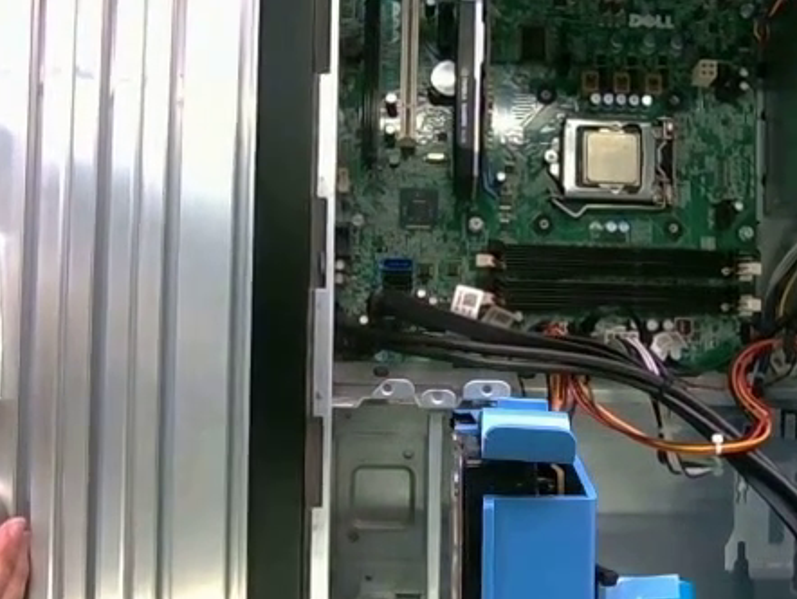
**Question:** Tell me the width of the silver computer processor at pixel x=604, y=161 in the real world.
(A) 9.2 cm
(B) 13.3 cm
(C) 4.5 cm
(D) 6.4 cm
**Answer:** D

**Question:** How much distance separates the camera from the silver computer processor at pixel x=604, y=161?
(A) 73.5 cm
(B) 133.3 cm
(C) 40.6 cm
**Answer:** C

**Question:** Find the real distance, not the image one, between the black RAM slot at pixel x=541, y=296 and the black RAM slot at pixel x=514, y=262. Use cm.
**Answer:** 2.4 cm

